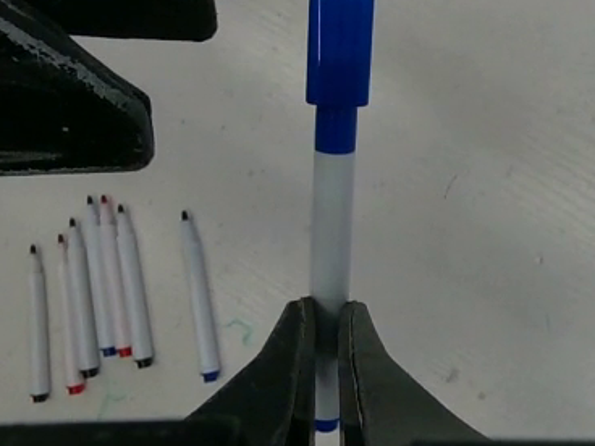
Quick one: depth of the spot at pixel 413,57?
(A) 0.553 m
(B) 0.297 m
(C) 1.027 m
=> B
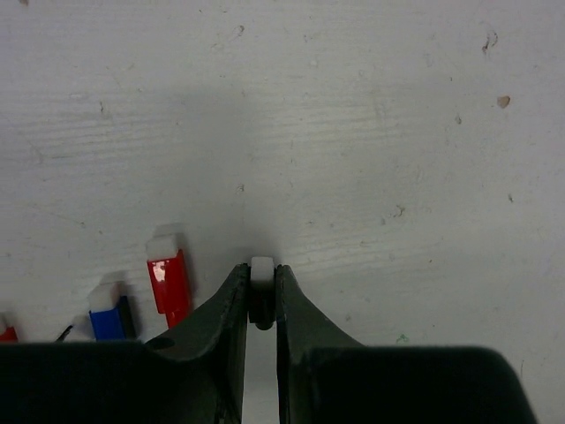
Quick one: depth of the spot at pixel 111,156?
(A) 0.048 m
(B) 0.081 m
(C) 0.136 m
(D) 0.029 m
=> C
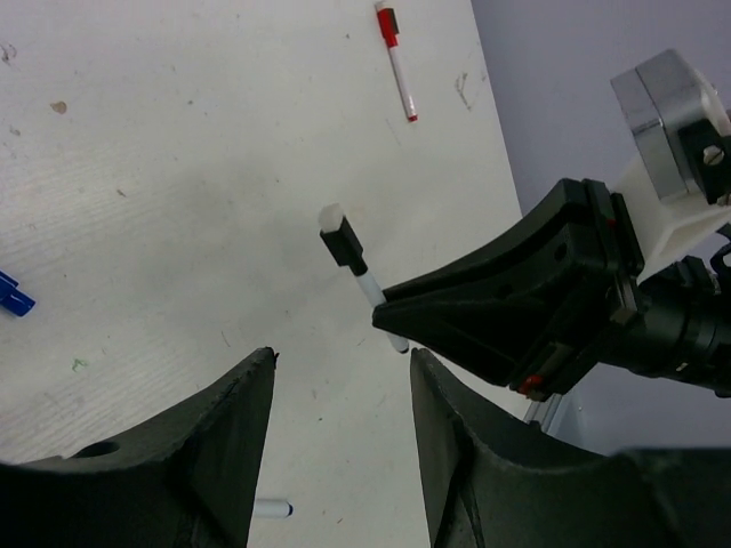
Quick one: depth of the spot at pixel 681,380?
(A) 0.211 m
(B) 0.132 m
=> A
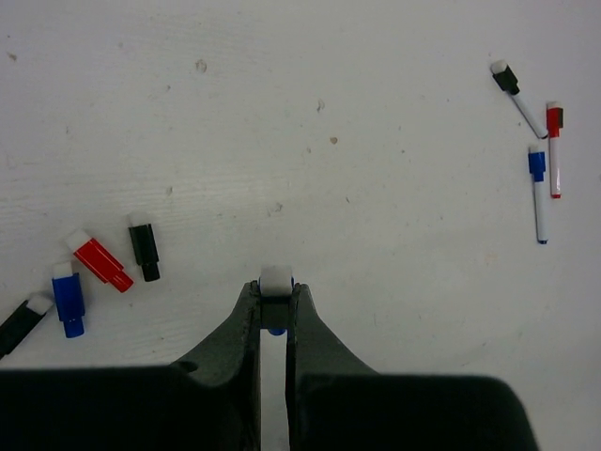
Quick one: depth of the spot at pixel 104,204?
(A) 0.207 m
(B) 0.447 m
(C) 0.096 m
=> A
